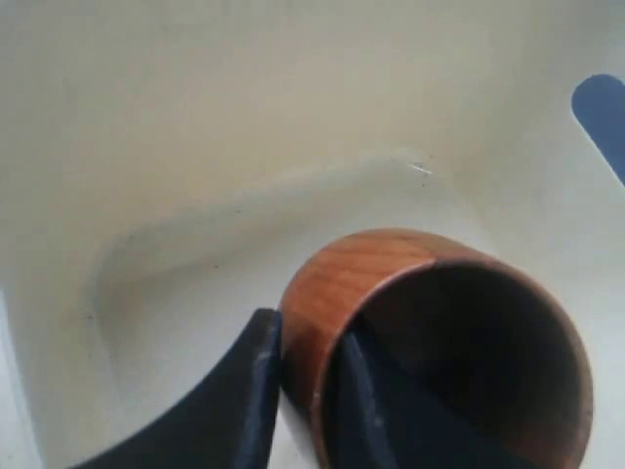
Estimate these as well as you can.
How far vertically does the dark reddish-brown wooden cup located at (415, 293) sit from the gripper's forward line, in the gripper's own frame? (Unit: millimetres) Roughly is fine. up 6
The dark reddish-brown wooden cup located at (415, 293), relative to the gripper: left side or right side? right
What advance is still needed to bring the fingertips level with the dark reddish-brown wooden cup located at (415, 293)? (Unit: millimetres) Roughly is fine. 13
